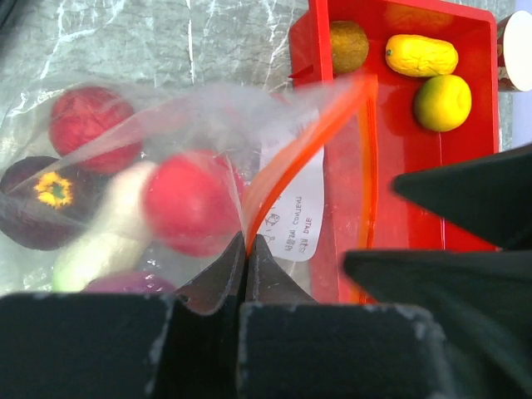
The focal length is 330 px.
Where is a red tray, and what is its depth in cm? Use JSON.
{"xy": [409, 149], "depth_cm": 46.1}
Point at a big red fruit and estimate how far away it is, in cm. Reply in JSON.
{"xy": [189, 205], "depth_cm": 23.6}
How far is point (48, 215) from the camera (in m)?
0.229
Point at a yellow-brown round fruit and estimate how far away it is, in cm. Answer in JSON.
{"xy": [350, 45], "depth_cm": 34.8}
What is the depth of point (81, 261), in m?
0.238
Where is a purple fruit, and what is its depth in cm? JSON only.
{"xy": [45, 211], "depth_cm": 22.8}
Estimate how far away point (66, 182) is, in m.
0.234
